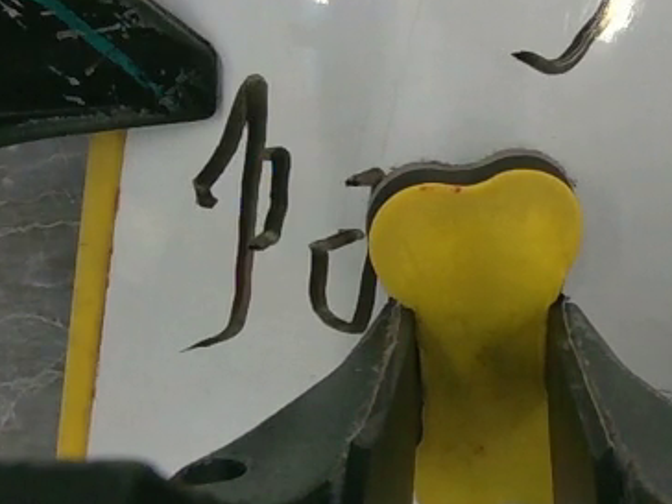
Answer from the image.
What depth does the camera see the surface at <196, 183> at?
~149 mm
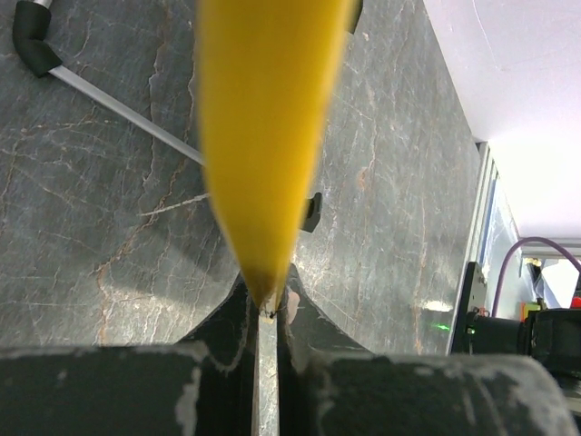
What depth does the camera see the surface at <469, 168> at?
~565 mm
